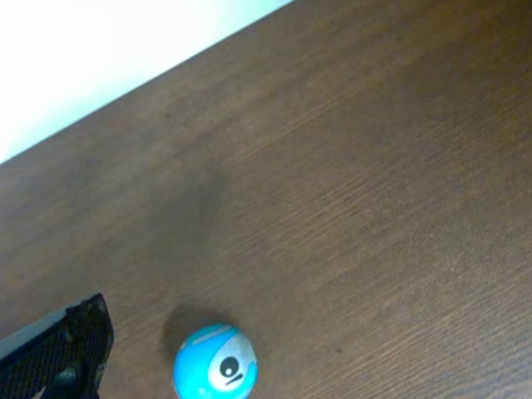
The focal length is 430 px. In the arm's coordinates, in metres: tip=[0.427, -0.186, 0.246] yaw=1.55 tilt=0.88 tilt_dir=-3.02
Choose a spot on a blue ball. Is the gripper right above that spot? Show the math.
Blue ball: at (217, 370)
Spot straight below the gripper: (368, 347)
Gap right in the image: about -0.098 m
Gap up in the image: about -0.016 m
Image right, in the arm's axes = (cos(yaw), sin(yaw)) = (cos(1.55), sin(1.55)) = (0.021, 1.000)
Image up, in the arm's axes = (-sin(yaw), cos(yaw)) = (-1.000, 0.021)
Move = gap right * image right + gap up * image up = -0.098 * (0.021, 1.000) + (-0.016) * (-1.000, 0.021) = (0.014, -0.098) m
Goal = tip + move = (0.427, -0.186) + (0.014, -0.098) = (0.441, -0.284) m
Distance to move = sqrt(0.014^2 + (-0.098)^2) = 0.099 m
Lined up (within 0.02 m)? 0.099 >= 0.02, so no
